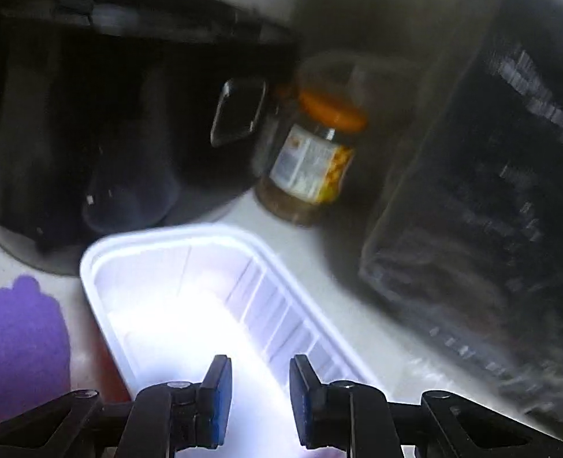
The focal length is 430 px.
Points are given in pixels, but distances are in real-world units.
The spot at (x=465, y=19) and the spot at (x=36, y=161) are 277 millimeters apart.
The range from the camera to the tray at (x=199, y=296) is 291 millimeters.
From the camera's viewpoint, the closer of the spot at (x=196, y=307) and the spot at (x=417, y=30) is the spot at (x=196, y=307).
